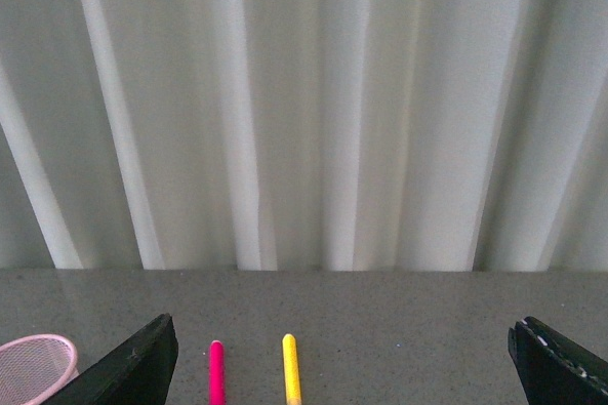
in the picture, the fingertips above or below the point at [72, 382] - above
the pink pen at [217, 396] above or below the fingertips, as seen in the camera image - below
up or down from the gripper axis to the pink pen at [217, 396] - down
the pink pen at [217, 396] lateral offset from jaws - 9.9 centimetres to the left
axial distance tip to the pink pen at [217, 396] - 20.9 centimetres
